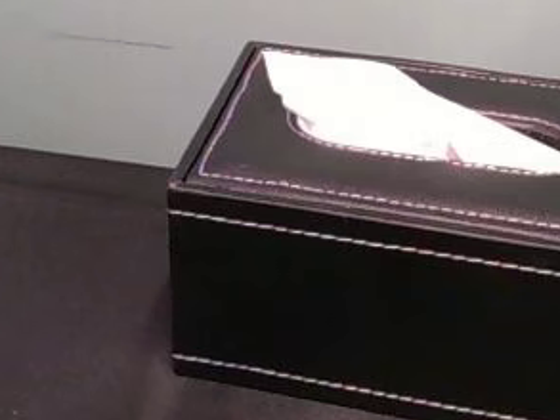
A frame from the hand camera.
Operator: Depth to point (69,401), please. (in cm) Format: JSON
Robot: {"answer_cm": 29.7}
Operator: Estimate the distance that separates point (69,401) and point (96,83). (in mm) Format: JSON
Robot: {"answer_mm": 463}
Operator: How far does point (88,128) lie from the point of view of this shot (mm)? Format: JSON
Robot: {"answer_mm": 738}
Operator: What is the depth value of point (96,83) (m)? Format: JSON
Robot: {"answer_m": 0.707}
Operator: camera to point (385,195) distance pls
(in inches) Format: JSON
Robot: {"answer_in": 10.1}
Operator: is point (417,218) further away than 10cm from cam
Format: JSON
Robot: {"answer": true}
